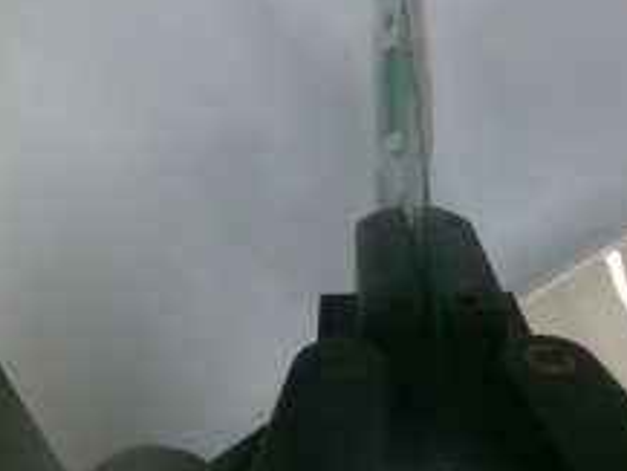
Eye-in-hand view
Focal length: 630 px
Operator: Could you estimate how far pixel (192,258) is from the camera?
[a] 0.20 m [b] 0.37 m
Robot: b
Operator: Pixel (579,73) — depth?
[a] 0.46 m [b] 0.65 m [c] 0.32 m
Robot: c
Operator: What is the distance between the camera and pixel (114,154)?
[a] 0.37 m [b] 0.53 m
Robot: a
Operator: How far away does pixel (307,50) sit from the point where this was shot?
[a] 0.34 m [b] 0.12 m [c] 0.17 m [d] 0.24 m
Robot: a
